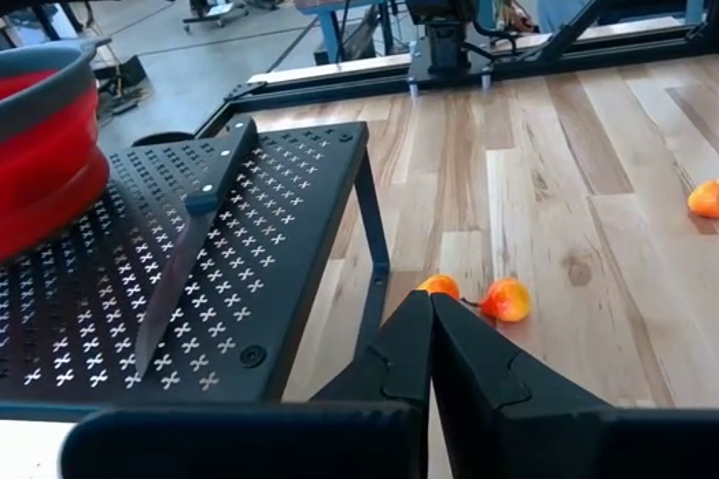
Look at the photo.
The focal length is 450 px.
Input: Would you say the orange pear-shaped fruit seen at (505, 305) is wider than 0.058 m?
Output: no
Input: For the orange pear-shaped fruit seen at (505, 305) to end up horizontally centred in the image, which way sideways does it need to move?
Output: left
